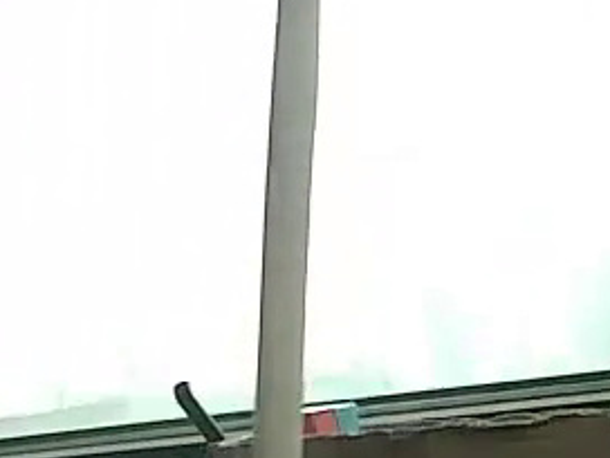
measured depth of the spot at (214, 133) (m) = 0.860
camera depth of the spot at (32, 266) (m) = 0.923
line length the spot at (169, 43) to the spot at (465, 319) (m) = 0.333
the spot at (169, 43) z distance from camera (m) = 0.858
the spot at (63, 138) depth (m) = 0.893
